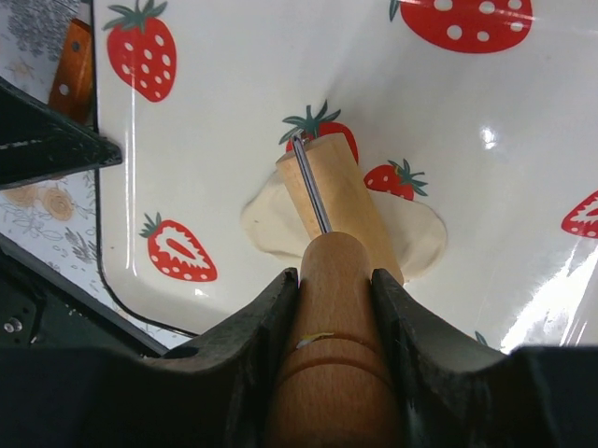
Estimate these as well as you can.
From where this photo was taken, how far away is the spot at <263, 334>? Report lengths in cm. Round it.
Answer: 9cm
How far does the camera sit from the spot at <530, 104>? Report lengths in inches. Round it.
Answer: 8in
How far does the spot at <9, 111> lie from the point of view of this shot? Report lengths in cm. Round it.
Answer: 25cm
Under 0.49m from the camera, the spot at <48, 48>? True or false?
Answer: true
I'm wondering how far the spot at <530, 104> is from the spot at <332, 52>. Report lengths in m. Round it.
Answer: 0.11m
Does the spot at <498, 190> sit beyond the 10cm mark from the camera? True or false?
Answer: true
